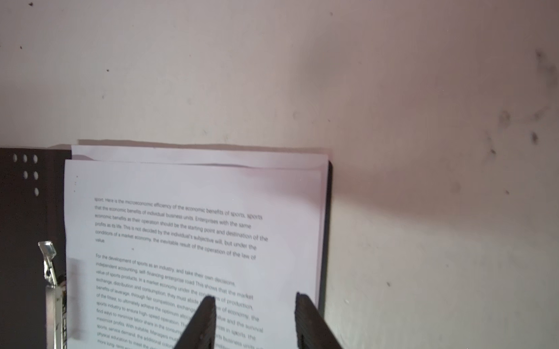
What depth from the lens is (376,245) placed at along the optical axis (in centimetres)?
14.0

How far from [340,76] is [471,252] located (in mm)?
113

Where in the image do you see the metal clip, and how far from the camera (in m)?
(56, 313), 0.189 m

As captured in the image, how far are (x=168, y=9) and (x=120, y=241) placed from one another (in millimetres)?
173

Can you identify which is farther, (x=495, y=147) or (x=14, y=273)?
(x=14, y=273)

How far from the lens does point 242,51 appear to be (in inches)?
5.90

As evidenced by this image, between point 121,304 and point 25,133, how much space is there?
0.181 meters

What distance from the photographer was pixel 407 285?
138mm

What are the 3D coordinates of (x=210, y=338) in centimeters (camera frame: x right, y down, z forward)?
(-2.5, 5.6, 7.9)

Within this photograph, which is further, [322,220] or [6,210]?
[6,210]

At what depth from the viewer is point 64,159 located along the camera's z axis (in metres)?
0.182

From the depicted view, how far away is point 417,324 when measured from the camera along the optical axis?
138mm

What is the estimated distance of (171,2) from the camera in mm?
158

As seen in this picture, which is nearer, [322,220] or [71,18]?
[322,220]

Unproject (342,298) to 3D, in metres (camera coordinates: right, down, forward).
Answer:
(0.037, 0.072, 0.144)

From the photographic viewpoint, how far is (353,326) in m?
0.144

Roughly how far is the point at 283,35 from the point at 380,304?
0.163 m

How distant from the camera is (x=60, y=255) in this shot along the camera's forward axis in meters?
0.189
